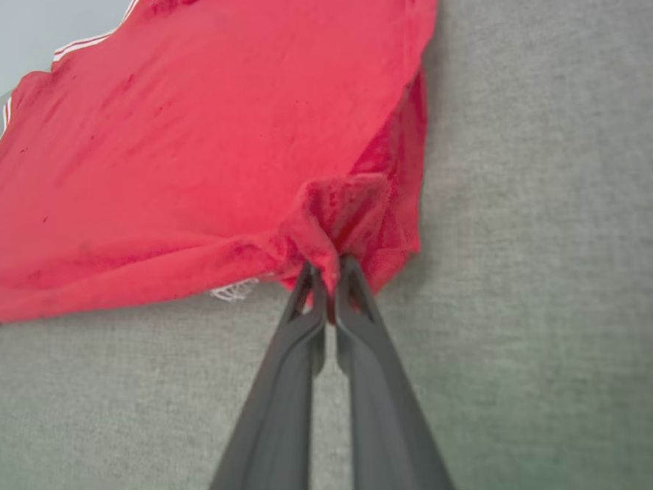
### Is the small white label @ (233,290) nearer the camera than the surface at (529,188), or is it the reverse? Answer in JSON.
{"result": "surface at (529,188)"}

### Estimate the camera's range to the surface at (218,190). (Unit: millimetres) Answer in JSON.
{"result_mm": 176}

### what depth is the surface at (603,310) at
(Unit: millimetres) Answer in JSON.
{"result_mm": 101}

